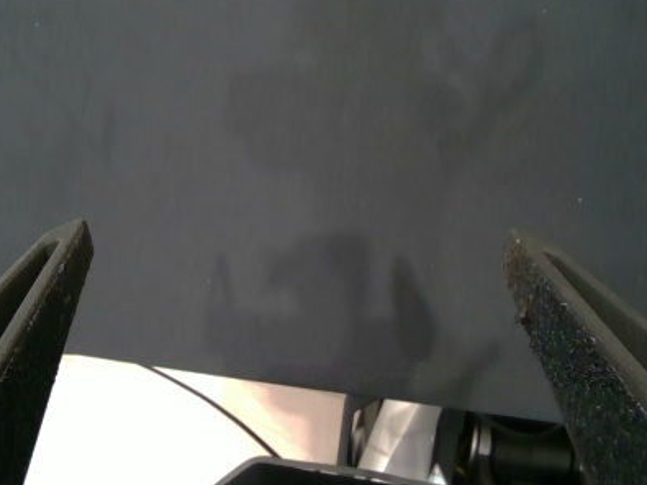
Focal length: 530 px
**Estimate the real-world distance between point (613, 133) and point (495, 223). No need to be exact.**
About 8 cm.

**Calculate the distance from point (48, 300) to point (223, 66). No need to be exact.**
About 25 cm.

**If you measured from the camera, would point (371, 113) or point (48, 300) be closer?**
Point (48, 300).

**Depth of point (613, 133) from the viewer? No need to be exact.**
About 31 cm.

**So how far away from us is point (223, 66) in this picture? No need to be exact.**
About 31 cm.

